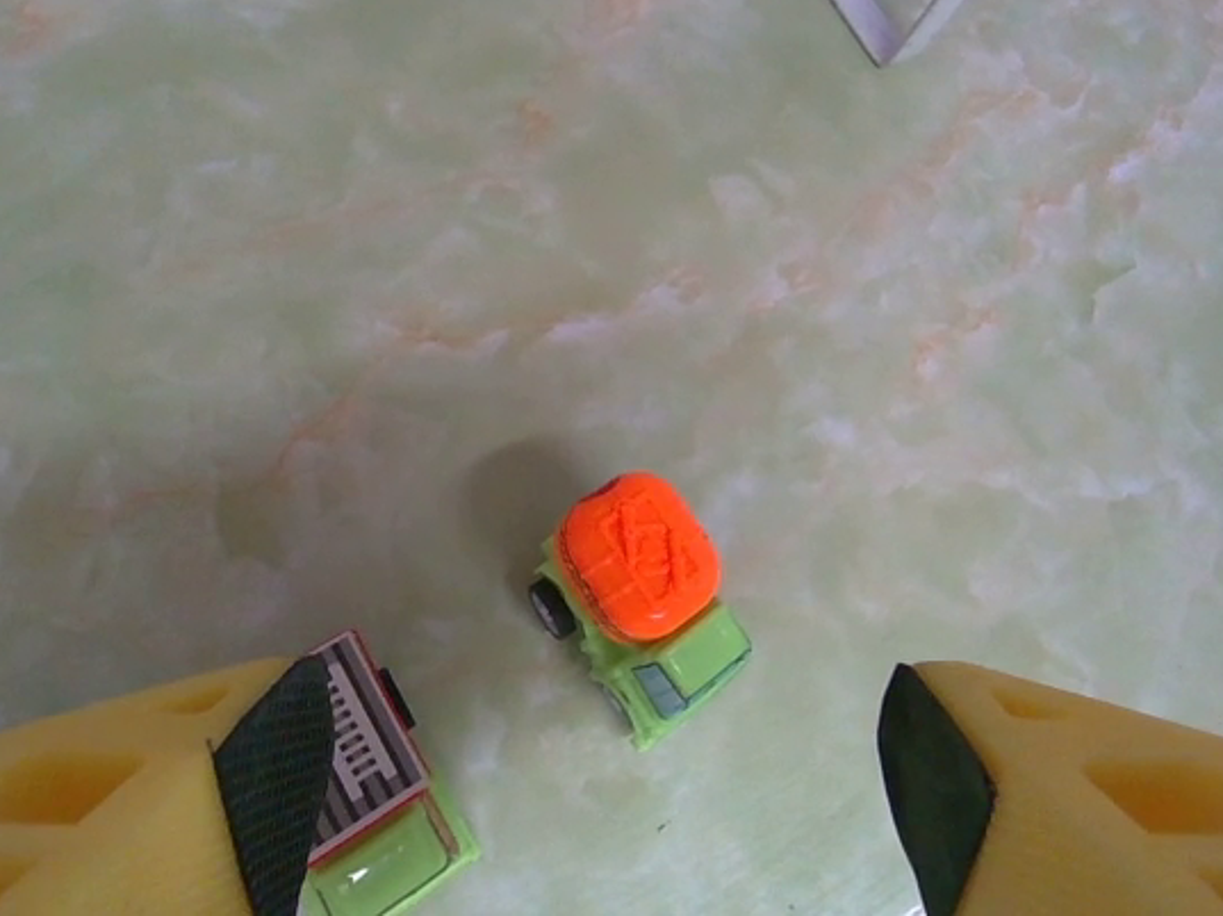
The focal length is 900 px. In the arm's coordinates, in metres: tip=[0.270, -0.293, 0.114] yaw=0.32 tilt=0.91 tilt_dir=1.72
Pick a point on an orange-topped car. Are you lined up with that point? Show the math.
Orange-topped car: at (627, 579)
Going straight down, the gripper lands at: (510, 685)
Error right in the picture ≈ 0.016 m
Error up in the picture ≈ 0.017 m
Picture right, in the arm's axes = (cos(yaw), sin(yaw)) = (cos(0.32), sin(0.32)) = (0.949, 0.315)
Picture up, in the arm's axes = (-sin(yaw), cos(yaw)) = (-0.315, 0.949)
Move = error right · picture right + error up · picture up = 0.016 · (0.949, 0.315) + 0.017 · (-0.315, 0.949) = (0.010, 0.021) m
New position = tip + move = (0.270, -0.293) + (0.010, 0.021) = (0.280, -0.272) m
Length of the move = √(0.010² + 0.021²) = 0.023 m
Lined up (within 0.02 m)? 0.023 ≥ 0.02, so no
